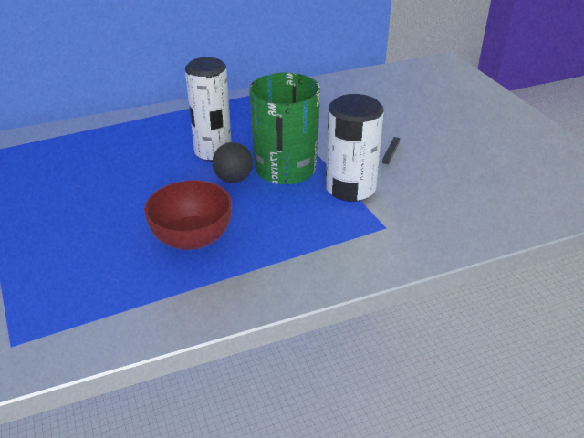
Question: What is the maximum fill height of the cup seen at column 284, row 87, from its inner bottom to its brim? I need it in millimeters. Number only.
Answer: 113

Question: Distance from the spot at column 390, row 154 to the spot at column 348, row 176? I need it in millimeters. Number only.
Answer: 128

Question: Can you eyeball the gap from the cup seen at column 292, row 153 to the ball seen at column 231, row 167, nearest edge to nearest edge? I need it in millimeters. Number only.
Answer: 6

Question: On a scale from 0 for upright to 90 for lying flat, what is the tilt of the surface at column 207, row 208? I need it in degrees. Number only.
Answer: 38

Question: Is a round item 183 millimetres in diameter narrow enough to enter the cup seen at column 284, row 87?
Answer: Nope

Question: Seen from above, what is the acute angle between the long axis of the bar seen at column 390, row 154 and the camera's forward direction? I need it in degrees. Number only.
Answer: 21

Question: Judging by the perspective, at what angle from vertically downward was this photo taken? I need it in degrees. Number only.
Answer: 52

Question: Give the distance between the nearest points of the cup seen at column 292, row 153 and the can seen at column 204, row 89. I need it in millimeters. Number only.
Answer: 38

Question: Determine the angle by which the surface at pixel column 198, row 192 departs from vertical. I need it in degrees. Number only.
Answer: 10

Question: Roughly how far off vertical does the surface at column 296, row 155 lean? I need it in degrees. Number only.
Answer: 2

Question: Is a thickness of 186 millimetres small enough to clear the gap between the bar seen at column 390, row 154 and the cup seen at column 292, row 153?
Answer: Nope

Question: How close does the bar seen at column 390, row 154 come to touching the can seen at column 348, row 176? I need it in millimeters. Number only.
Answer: 45

